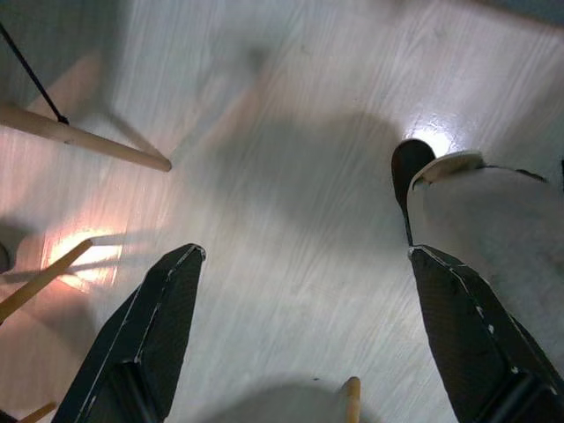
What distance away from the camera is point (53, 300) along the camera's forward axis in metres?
0.80

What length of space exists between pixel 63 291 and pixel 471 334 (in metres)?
0.90

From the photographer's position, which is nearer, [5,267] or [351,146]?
[351,146]

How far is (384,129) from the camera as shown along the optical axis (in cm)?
56.7

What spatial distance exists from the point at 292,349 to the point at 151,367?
26.09 inches

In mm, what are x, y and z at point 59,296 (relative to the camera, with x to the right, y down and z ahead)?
(-501, 191, 793)

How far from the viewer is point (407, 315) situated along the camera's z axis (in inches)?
24.88

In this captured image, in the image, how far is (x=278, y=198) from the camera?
626 mm

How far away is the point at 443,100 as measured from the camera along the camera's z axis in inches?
21.33

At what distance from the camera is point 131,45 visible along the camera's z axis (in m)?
0.61

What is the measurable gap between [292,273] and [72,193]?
468 millimetres

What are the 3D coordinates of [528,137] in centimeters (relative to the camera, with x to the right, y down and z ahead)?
(36.1, -10.9, 52.9)

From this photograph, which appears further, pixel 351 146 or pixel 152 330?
pixel 351 146

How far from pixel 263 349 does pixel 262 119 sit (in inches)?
17.18

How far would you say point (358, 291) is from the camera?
0.64 m

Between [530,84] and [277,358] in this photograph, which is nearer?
[530,84]

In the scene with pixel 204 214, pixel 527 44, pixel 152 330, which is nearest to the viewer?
pixel 152 330

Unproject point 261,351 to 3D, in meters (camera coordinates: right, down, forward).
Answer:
(-0.047, 0.276, 0.706)

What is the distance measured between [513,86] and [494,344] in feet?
1.89

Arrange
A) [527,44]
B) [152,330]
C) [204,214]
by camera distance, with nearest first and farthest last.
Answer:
[152,330], [527,44], [204,214]

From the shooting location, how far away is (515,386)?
0.217 feet

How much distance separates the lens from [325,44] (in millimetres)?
556

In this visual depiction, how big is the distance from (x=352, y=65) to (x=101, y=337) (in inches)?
22.25
